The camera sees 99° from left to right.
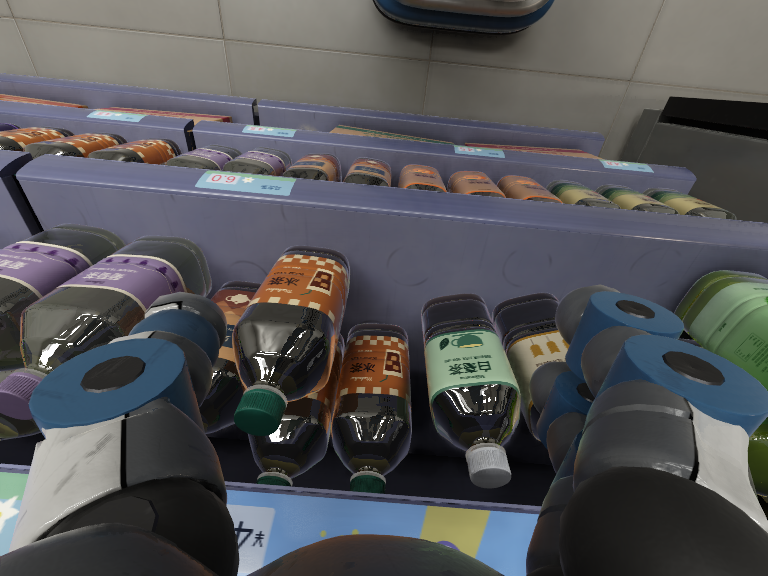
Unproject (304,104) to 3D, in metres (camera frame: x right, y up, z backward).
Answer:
(-0.230, 0.531, -0.947)

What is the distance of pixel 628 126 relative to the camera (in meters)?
1.038

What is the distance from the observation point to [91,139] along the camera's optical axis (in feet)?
1.917

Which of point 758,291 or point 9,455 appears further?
point 9,455

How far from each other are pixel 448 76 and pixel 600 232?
85.6cm

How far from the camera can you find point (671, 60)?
0.944m

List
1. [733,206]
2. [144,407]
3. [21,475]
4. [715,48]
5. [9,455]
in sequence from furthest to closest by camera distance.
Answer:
[715,48], [733,206], [9,455], [21,475], [144,407]

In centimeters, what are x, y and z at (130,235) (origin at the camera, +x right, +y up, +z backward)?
(-28.9, 6.0, -37.3)

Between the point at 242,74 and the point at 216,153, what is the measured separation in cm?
59.2

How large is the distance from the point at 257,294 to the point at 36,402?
232 millimetres

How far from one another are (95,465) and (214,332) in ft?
0.170

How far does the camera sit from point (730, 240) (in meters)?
0.355

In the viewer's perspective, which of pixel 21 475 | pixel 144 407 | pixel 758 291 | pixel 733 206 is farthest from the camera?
pixel 733 206

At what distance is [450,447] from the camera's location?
1.890 feet

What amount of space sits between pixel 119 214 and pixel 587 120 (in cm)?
123.6

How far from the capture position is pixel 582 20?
2.961 ft

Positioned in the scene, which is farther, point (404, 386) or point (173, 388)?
point (404, 386)

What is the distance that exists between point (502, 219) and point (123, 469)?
1.173 feet

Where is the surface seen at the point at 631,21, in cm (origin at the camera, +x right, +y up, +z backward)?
(68.2, 73.4, -90.0)

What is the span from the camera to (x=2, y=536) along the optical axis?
11.7 cm

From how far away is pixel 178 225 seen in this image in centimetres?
36.5

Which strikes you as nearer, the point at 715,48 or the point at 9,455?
the point at 9,455

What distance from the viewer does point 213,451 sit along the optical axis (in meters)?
0.066
